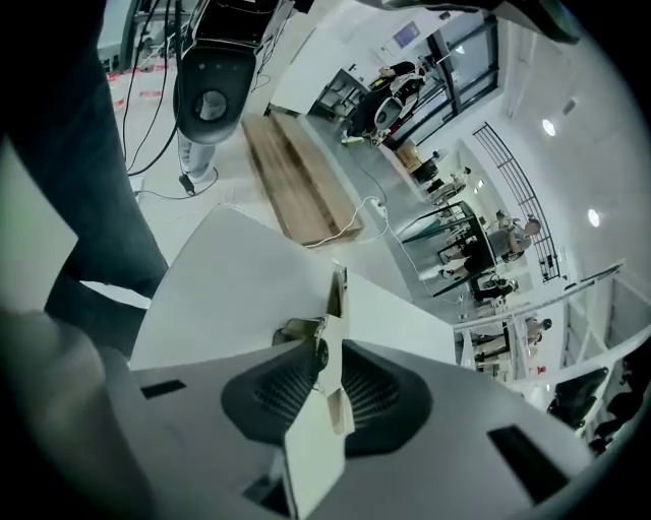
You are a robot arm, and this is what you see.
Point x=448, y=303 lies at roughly 1.91 m from the camera.
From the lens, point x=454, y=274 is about 2.10 m away.
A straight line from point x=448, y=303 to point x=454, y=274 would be 0.52 m long.
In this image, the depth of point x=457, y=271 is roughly 2.06 m.
